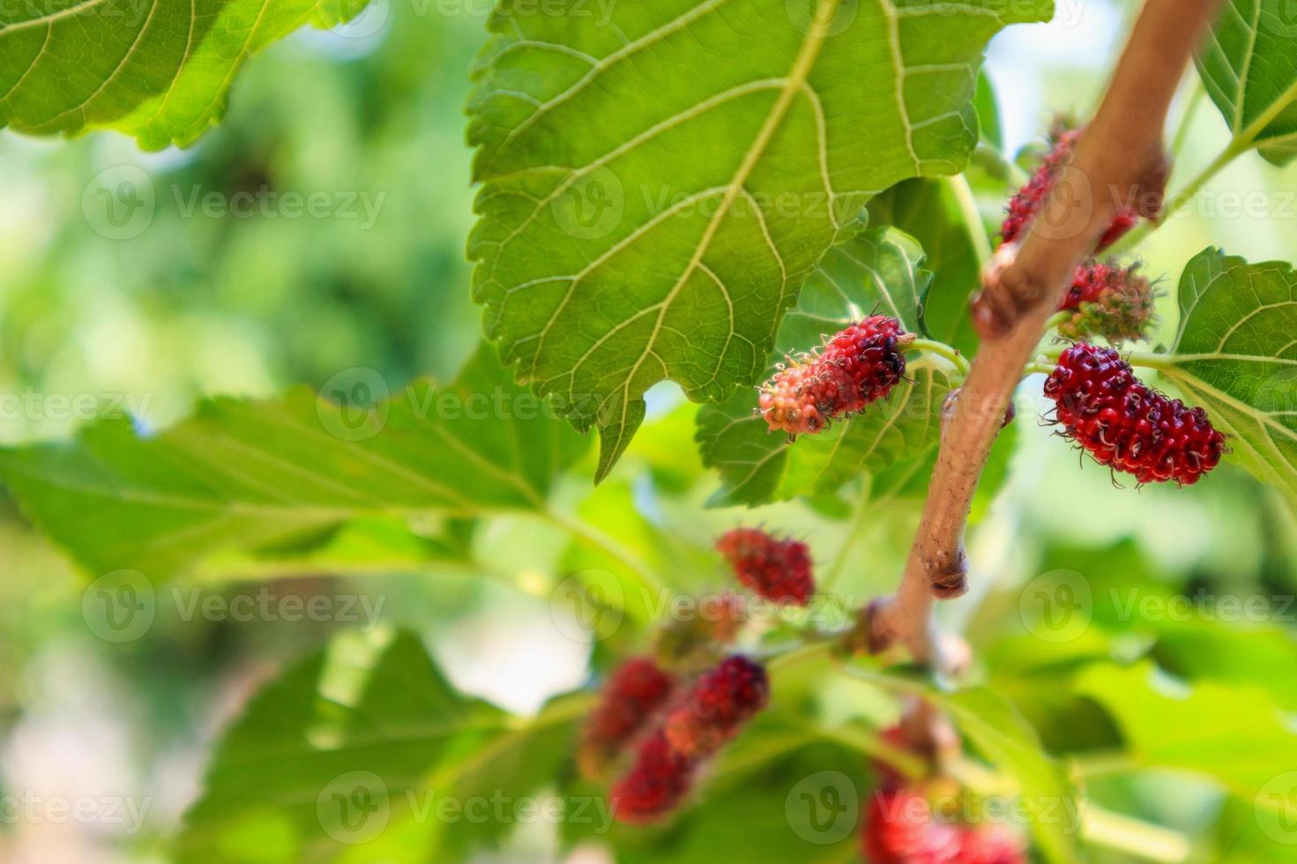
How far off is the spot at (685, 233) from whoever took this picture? 0.184 metres.
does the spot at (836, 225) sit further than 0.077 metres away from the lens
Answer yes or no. Yes.
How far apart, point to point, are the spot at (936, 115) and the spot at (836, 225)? 0.018 metres.
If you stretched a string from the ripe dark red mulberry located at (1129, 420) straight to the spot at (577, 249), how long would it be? 0.072 metres.
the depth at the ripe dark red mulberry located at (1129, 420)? 0.179 metres.
